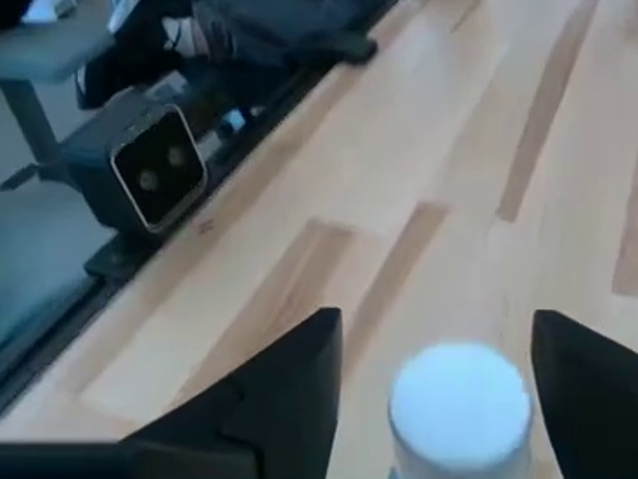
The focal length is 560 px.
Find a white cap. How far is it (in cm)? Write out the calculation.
Pixel: (462, 410)
Endpoints: (393, 430), (528, 430)
Apparent span = 528 - 393 = 135 px
Real span ≈ 2.0 cm
Distance from the camera = focal length * real span / apparent span = 560 * 2.0 / 135 = 8.3 cm
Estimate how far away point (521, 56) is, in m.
0.340
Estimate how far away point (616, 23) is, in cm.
36.1
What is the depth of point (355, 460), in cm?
17.0
